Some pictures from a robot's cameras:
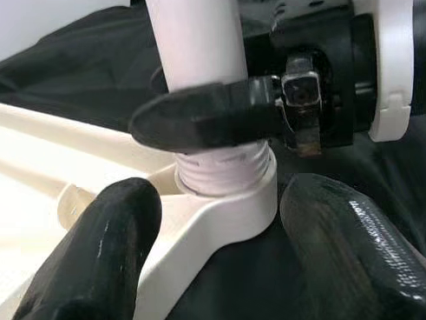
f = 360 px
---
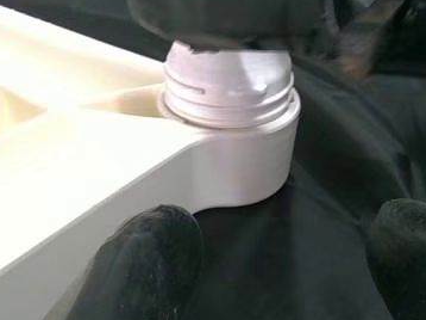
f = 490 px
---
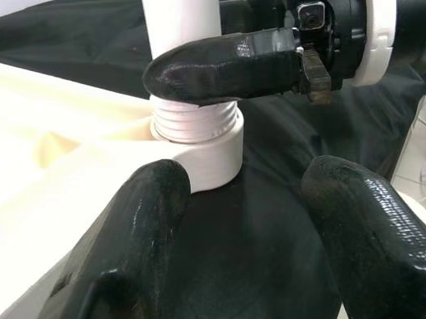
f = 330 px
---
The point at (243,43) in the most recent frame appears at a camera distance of 5 in.
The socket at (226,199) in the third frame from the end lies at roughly 7 in from the camera.
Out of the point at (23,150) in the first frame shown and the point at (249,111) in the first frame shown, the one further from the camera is the point at (23,150) in the first frame shown.
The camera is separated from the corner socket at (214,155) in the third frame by 7 in.
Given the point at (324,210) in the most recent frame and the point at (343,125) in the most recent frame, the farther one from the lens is the point at (343,125) in the most recent frame.
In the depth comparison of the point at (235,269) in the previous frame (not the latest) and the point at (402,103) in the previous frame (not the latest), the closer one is the point at (235,269) in the previous frame (not the latest).
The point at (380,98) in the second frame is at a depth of 10 in.
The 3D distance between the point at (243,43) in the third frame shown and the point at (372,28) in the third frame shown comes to 2 in.
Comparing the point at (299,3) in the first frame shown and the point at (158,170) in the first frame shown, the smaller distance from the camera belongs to the point at (299,3) in the first frame shown.
